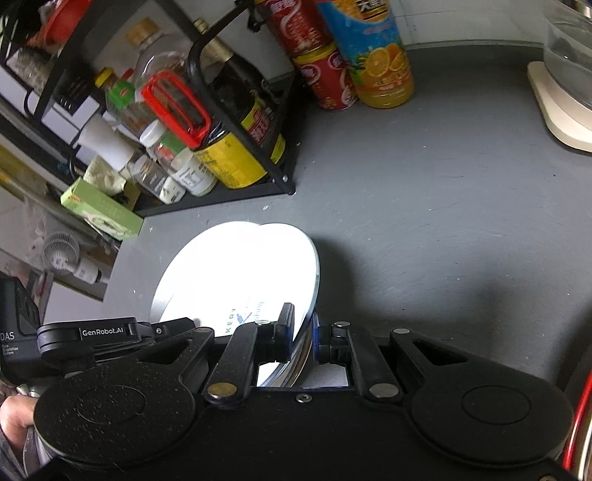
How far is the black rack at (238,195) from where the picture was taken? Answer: Maybe 34 cm.
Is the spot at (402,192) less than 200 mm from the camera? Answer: no
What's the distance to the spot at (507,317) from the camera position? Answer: It's about 17 cm away.
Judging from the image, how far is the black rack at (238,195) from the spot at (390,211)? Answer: About 19 cm apart.
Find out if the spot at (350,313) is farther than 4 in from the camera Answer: yes
